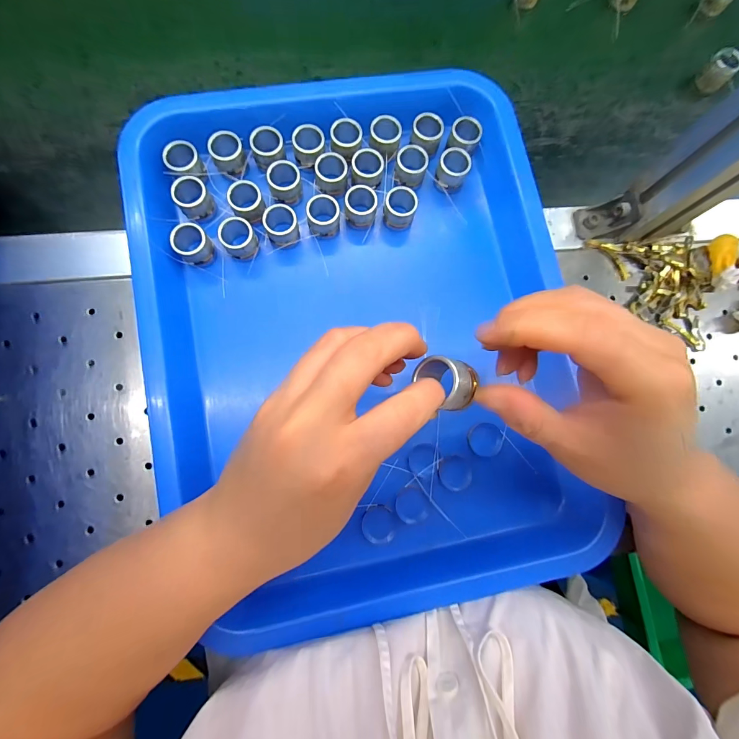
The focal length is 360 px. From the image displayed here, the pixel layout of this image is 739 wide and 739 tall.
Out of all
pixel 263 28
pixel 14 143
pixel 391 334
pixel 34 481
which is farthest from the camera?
pixel 263 28

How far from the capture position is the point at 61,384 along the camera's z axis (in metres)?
0.26

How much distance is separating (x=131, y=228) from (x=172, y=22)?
229mm

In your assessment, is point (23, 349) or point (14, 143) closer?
point (23, 349)

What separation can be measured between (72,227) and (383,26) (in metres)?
0.33

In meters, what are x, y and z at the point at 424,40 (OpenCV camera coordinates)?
(0.052, -0.310, 0.335)

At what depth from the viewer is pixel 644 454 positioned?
15.1cm

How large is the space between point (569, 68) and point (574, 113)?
0.163 ft

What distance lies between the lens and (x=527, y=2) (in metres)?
0.34

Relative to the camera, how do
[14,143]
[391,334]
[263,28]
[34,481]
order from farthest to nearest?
[263,28] > [14,143] > [34,481] > [391,334]

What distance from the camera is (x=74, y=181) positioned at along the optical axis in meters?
0.29

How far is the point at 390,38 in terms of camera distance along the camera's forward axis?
1.093 feet

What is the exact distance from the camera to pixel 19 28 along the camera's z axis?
30.6 cm

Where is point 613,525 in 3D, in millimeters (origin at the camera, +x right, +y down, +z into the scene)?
(162, 103, 236)

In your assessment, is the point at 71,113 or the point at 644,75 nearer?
the point at 71,113

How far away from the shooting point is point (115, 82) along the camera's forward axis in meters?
0.31

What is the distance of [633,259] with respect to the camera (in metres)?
0.31

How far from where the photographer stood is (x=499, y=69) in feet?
1.09

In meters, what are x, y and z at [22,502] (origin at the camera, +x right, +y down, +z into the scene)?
(-0.245, 0.094, 0.251)

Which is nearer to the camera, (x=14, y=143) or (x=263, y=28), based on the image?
(x=14, y=143)

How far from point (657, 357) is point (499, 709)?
0.589 feet

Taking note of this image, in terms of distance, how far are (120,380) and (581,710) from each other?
1.121 ft

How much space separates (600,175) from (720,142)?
105mm
